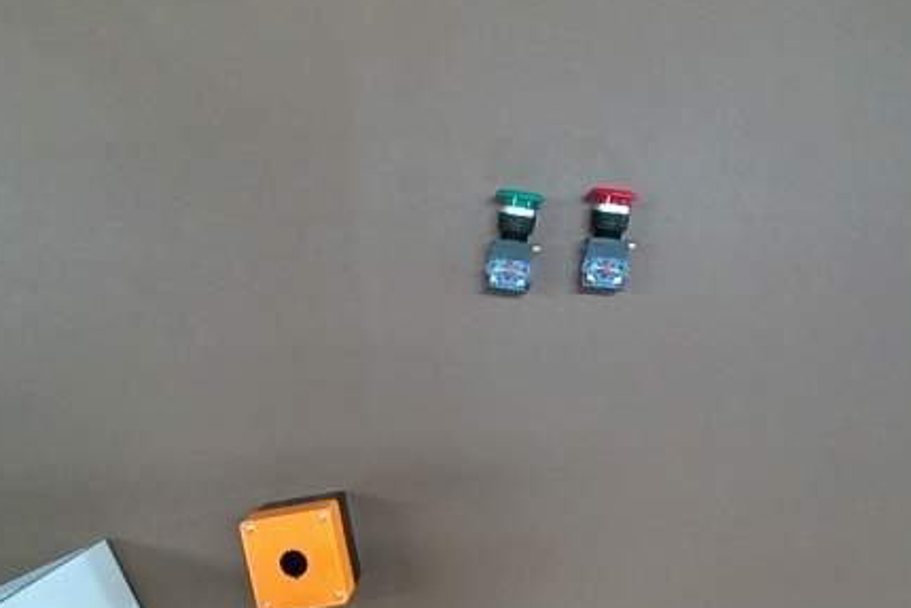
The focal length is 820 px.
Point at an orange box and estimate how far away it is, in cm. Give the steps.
Position in the image: (299, 539)
Edge pixels: (248, 565), (352, 546)
Size in pixels = sqrt((352 - 248)^2 + (565 - 546)^2) = 106 px
Physical size ≈ 8.1 cm
Depth = focal length * physical size / size in pixels = 820 * 8.1 / 106 = 62.7 cm
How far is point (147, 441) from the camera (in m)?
0.691
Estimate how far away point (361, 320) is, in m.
0.676
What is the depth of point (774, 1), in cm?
63.9
